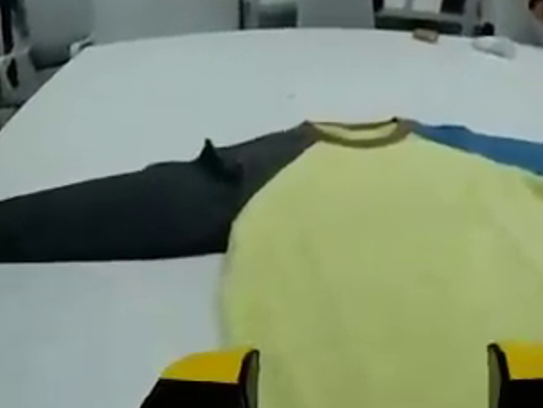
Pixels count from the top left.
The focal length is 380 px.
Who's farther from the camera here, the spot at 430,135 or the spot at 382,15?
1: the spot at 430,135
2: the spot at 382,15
2: the spot at 382,15
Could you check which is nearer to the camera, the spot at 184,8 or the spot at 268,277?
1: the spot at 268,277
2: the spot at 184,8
1: the spot at 268,277
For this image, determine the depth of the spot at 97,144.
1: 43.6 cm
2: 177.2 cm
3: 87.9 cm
1: 43.6 cm
